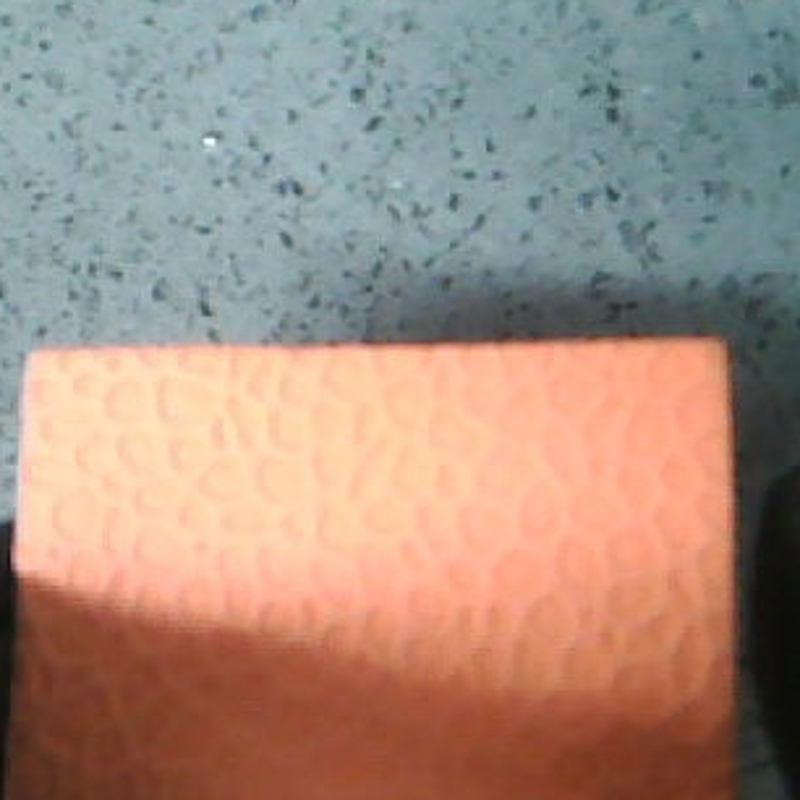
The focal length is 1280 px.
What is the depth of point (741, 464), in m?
0.161
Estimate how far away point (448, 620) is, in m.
0.089
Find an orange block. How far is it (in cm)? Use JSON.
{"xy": [377, 618], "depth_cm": 9.0}
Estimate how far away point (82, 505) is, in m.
0.094
